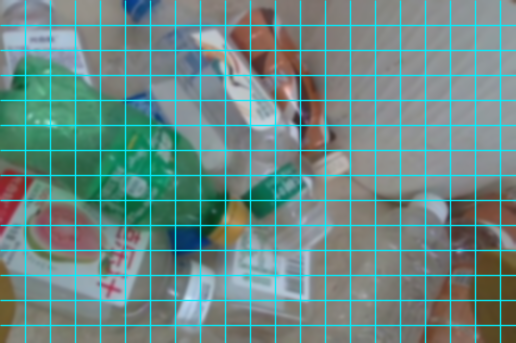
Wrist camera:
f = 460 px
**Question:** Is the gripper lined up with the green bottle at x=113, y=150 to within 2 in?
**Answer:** No.

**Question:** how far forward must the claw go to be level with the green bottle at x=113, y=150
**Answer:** Around 5.5 in to go.

